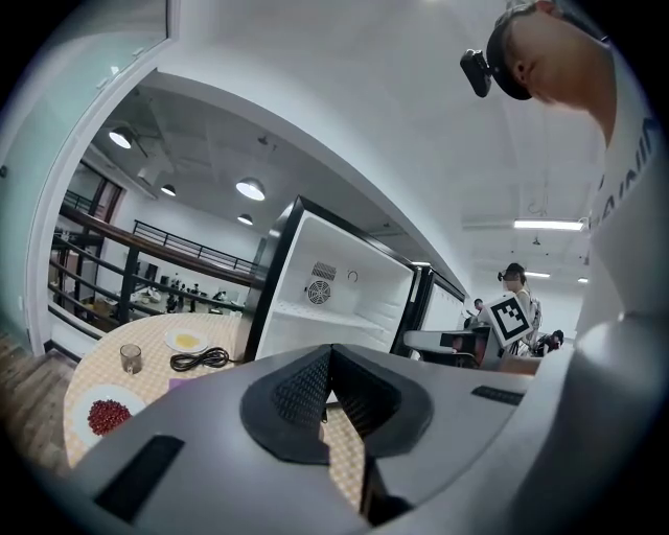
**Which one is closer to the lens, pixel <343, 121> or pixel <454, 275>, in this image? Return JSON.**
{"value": "pixel <343, 121>"}

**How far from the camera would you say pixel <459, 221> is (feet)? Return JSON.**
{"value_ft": 10}

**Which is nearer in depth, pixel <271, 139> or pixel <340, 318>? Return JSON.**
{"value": "pixel <340, 318>"}

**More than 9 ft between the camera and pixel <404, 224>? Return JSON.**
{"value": false}

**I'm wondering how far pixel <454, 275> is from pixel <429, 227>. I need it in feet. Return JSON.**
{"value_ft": 6}

